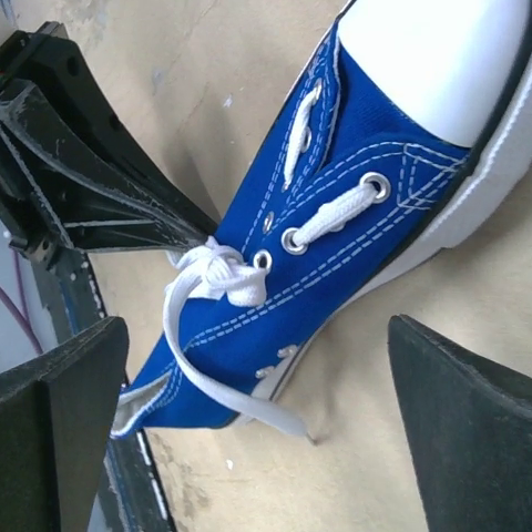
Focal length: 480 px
Q: How should I move, left or right, to get my gripper in line with the shoe @ <413, 122>?
A: right
Q: What is the forward (approach-axis) distance from the jaw tips to the shoe @ <413, 122> in inches? Leave out the unit.
A: 1.4
